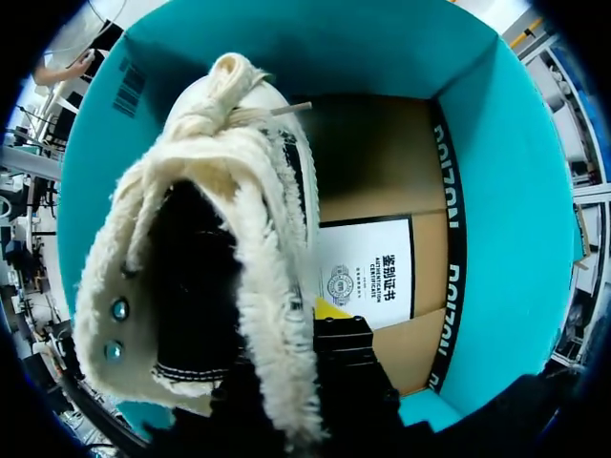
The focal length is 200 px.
| distance camera to the white card near (x=368, y=273) | 18.2 cm |
| Euclidean distance pixel (x=389, y=109) to the white card near (x=368, y=273) | 17.9 cm |
| depth of pixel (x=391, y=78) | 14.9 cm |
| d_depth(pixel (x=389, y=109), pixel (x=469, y=308)) | 3.7 cm |
| pixel (x=386, y=81) range from camera | 15.5 cm |
| proximity winner pixel (x=426, y=278) vs pixel (x=463, y=176) | pixel (x=463, y=176) |
| range to pixel (x=366, y=173) | 18.2 cm |
